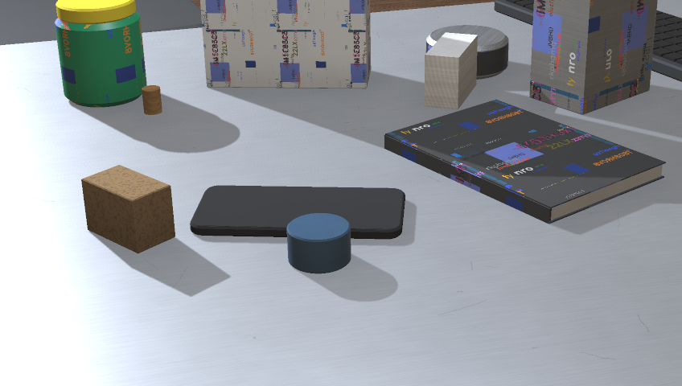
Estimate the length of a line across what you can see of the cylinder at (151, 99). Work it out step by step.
True size ≈ 2.7 cm
Edge pixels: (150, 85), (153, 114)
Apparent size = √((153 − 150)² + (114 − 85)²) = 29 px
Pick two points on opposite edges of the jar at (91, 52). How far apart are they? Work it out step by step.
True size ≈ 8.0 cm
Edge pixels: (58, 56), (142, 47)
Apparent size = √((142 − 58)² + (56 − 47)²) = 84 px
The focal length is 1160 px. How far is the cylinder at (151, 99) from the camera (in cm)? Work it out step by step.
Distance from the camera = focal length × true size / apparent size = 1160 × 2.7 / 29 = 108.0 cm
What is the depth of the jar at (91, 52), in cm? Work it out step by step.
Distance from the camera = focal length × true size / apparent size = 1160 × 8.0 / 84 = 110.5 cm
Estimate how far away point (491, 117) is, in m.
1.040
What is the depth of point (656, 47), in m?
1.205
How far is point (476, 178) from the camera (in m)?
0.927
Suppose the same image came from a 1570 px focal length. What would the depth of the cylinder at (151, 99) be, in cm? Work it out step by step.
Distance from the camera = focal length × true size / apparent size = 1570 × 2.7 / 29 = 146.2 cm
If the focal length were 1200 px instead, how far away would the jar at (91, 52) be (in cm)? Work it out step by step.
Distance from the camera = focal length × true size / apparent size = 1200 × 8.0 / 84 = 114.3 cm
